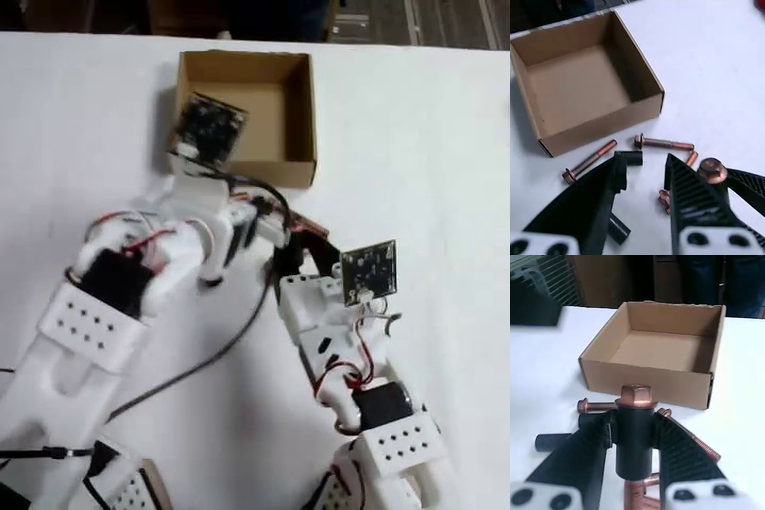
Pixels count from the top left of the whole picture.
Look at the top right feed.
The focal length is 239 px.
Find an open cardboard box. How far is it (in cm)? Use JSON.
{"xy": [601, 128], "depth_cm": 30.5}
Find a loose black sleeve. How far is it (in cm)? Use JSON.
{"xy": [630, 158], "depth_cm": 29.3}
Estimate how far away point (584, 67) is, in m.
0.393
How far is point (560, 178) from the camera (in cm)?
29.0
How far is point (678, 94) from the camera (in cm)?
36.2
